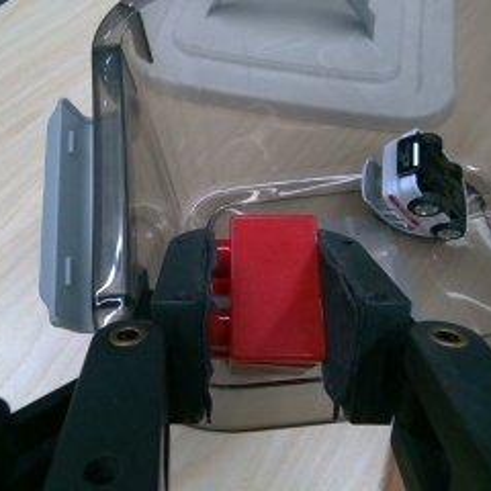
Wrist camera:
For a two-finger grasp, how wide is the small white toy car at x=418, y=185, in centimeters?
I'd estimate 6.0 cm.

Between the red block at x=277, y=285 and the white lid at x=301, y=52, how far is it, in centimeters?
Roughly 26.9 cm.

How far apart are the grey latch at x=68, y=209 and the small white toy car at x=418, y=185 in real space, point to point, in centimeters?
Around 16.2 cm, point to point.

